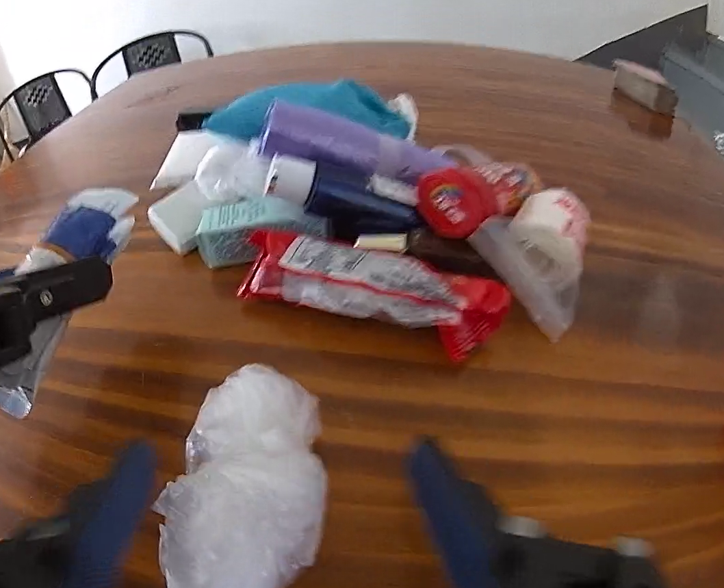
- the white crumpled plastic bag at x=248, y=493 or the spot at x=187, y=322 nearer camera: white crumpled plastic bag at x=248, y=493
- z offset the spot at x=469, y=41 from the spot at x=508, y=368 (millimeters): 1398
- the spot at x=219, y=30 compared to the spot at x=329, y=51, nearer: spot at x=329, y=51
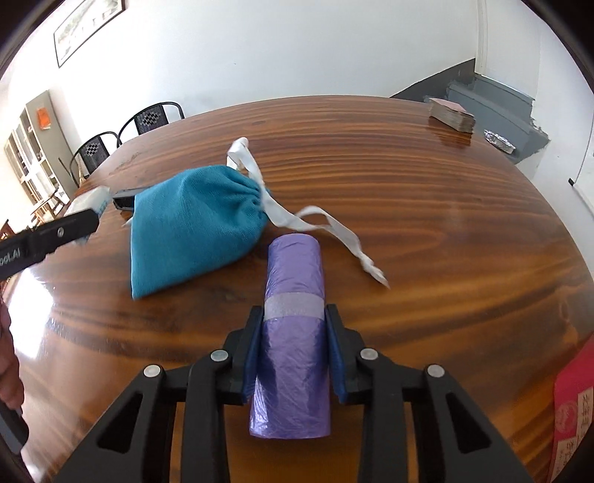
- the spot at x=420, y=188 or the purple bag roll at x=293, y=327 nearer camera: purple bag roll at x=293, y=327
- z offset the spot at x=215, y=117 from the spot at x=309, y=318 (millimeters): 340
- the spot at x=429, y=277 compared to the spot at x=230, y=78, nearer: spot at x=429, y=277
